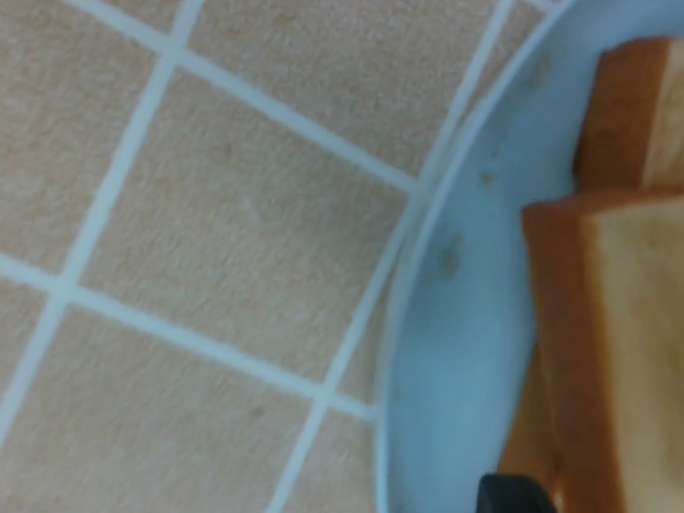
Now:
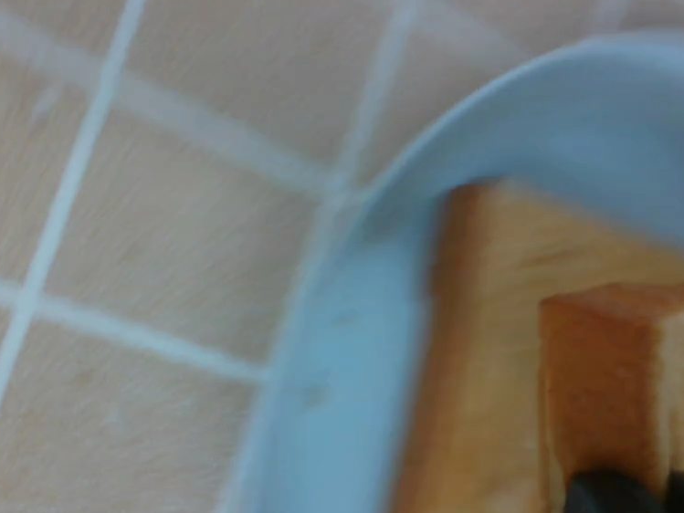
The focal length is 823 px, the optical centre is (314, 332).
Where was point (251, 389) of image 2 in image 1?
[400, 197]
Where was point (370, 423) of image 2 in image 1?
[523, 258]
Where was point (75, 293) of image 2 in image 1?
[228, 45]
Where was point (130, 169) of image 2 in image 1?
out of view
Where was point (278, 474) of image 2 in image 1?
[423, 294]
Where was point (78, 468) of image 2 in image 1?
[207, 253]
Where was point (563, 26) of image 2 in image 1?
out of view
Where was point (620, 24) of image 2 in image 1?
out of view
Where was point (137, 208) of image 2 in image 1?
out of view
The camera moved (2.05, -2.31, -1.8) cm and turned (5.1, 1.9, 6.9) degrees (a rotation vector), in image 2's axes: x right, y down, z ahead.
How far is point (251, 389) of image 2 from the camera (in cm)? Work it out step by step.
Match in image 1: (400, 197)
Lens distortion: small
Without the rotation = (400, 197) rotated by (-5.1, -1.9, -6.9) degrees = (360, 264)
Shift in y = 264 - 389 = -125 px
Pixels from centre = 264 - 332 = -68 px
Depth = (focal length · move down - pixels from centre · move ahead) / shift = (823 · (-2.31) - (-68) · (-1.8)) / (-125) = (-1901.13 - 122.4) / (-125) = -2023.53 / (-125) = 16.2 cm
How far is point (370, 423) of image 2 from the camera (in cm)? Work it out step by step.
Match in image 1: (523, 258)
Lens distortion: small
Without the rotation = (523, 258) rotated by (-5.1, -1.9, -6.9) degrees = (487, 309)
Shift in x = 487 - 370 = 117 px
Pixels from centre = 487 - 314 = 173 px
Depth = (focal length · move right - pixels from centre · move ahead) / shift = (823 · 2.05 - 173 · (-1.8)) / 117 = (1687.15 - (-311.4)) / 117 = 1998.55 / 117 = 17.1 cm
